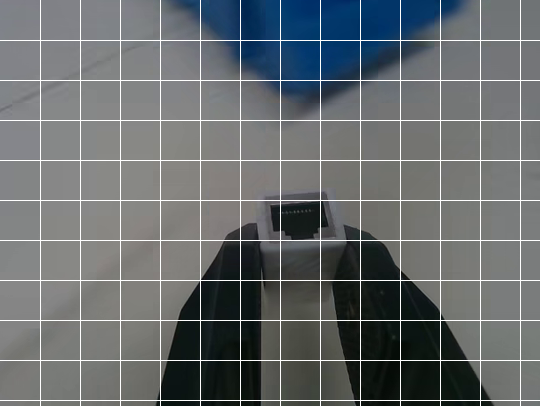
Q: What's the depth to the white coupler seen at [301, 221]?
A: 3.3 inches
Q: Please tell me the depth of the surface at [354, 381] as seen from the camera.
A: 3.0 inches
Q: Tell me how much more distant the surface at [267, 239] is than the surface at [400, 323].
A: 0.9 inches
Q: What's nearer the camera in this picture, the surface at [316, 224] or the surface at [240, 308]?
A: the surface at [240, 308]
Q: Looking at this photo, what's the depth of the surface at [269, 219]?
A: 3.3 inches
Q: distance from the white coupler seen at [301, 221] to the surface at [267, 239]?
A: 0.4 inches
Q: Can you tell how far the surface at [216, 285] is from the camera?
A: 2.7 inches
